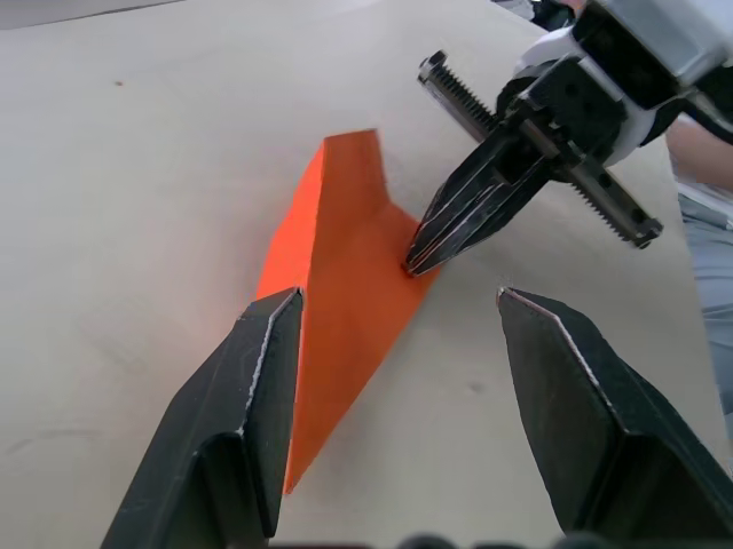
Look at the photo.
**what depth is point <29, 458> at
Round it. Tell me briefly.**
Somewhere near 5 inches.

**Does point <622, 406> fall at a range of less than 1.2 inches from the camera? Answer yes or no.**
no

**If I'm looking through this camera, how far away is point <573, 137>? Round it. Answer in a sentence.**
That's 7 inches.

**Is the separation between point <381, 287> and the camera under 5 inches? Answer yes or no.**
no

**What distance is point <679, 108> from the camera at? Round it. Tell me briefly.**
7 inches from the camera.

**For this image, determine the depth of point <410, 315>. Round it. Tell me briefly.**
Looks like 7 inches.

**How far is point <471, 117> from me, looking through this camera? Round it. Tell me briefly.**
8 inches from the camera.

